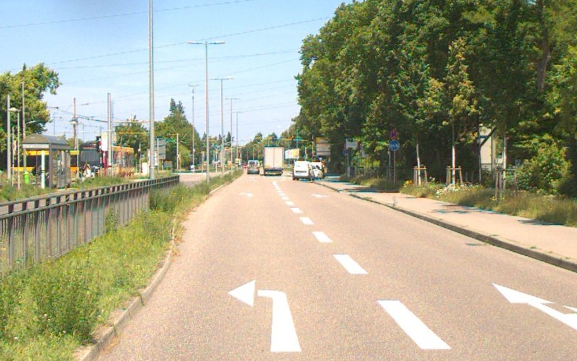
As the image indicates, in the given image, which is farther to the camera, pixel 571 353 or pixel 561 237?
pixel 561 237

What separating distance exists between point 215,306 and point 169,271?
11.2ft

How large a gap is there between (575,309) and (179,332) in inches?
174

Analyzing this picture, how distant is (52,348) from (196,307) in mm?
3632

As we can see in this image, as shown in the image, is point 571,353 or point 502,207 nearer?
point 571,353

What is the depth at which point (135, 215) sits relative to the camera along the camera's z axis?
2265 centimetres

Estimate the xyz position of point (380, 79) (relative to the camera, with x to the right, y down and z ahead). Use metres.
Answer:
(6.83, -7.18, 75.78)

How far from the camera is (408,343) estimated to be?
28.8 ft

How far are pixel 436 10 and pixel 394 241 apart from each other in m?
32.4

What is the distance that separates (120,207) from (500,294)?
1057cm

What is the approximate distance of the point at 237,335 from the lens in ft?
30.4

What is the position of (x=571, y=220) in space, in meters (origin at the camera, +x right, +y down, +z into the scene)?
(6.62, 0.90, 23.95)

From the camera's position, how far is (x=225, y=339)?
29.5 ft

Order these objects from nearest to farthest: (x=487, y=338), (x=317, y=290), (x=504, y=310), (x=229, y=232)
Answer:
(x=487, y=338)
(x=504, y=310)
(x=317, y=290)
(x=229, y=232)

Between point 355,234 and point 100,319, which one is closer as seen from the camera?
point 100,319

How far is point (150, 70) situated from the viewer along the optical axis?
33.7m

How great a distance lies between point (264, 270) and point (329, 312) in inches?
167

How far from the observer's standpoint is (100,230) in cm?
1820

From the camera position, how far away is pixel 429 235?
22.9 m

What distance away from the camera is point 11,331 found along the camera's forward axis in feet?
26.7

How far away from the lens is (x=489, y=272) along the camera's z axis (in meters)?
15.0

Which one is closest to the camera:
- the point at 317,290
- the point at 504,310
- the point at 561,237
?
the point at 504,310

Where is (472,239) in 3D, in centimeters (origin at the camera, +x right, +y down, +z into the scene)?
(394, 121, 2186)
